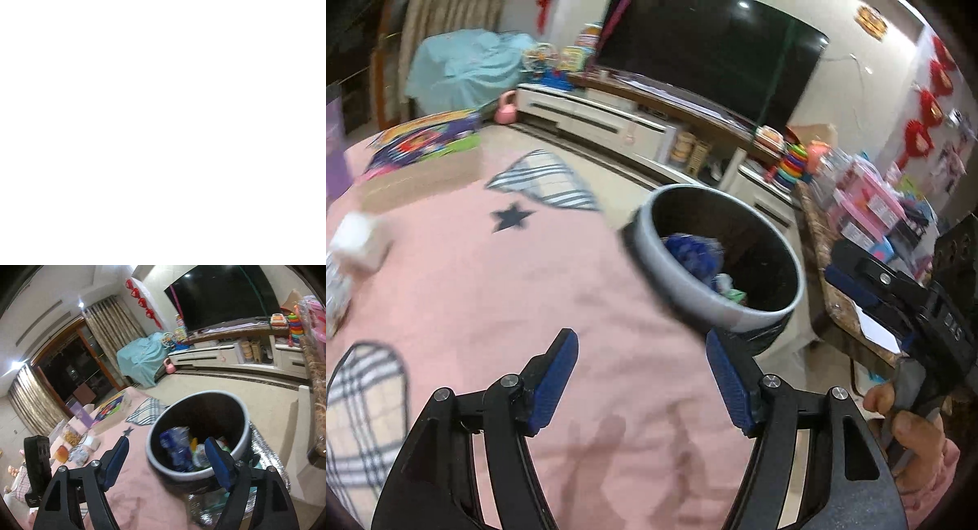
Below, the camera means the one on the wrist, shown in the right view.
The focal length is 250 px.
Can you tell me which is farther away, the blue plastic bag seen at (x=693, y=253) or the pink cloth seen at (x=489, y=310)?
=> The blue plastic bag
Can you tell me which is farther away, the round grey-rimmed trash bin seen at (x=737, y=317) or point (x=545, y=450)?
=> The round grey-rimmed trash bin seen at (x=737, y=317)
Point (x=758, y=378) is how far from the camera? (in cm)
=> 7.5cm
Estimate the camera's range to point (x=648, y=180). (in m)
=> 1.315m
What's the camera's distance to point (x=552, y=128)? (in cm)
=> 141.0cm
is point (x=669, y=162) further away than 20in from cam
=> Yes
